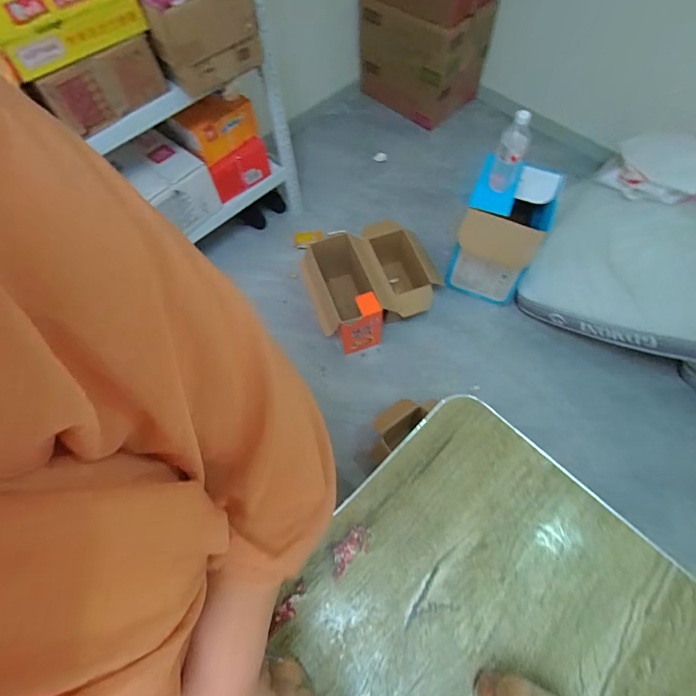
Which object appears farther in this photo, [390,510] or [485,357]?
[485,357]

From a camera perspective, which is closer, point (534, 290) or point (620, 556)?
point (620, 556)

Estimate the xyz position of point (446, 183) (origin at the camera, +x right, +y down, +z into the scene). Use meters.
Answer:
(0.390, -0.651, 1.628)

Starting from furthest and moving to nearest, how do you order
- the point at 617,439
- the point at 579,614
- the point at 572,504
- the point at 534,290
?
the point at 534,290
the point at 617,439
the point at 572,504
the point at 579,614

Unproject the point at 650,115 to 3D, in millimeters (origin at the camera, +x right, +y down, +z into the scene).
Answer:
(1247, -958, 1691)

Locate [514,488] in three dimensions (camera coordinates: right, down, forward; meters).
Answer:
(0.226, 0.190, 0.556)

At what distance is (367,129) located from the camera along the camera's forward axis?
172.1 cm

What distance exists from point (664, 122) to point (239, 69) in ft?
5.698

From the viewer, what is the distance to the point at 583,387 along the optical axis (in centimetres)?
127.5

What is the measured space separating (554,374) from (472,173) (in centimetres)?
84.9

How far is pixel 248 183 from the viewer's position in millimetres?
1360

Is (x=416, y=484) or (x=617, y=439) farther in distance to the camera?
(x=617, y=439)

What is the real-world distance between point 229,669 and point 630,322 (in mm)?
1375

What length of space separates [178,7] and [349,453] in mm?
1178

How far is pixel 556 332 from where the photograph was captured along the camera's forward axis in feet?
4.336

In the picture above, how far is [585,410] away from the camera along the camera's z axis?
49.62 inches

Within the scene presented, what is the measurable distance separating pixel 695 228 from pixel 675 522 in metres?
0.829

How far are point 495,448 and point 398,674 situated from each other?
0.300 metres

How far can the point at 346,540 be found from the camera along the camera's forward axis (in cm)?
54.4

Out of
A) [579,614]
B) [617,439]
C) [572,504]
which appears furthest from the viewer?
[617,439]

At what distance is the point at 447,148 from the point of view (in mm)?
1657

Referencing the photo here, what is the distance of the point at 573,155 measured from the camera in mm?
1519

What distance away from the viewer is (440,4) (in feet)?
4.348
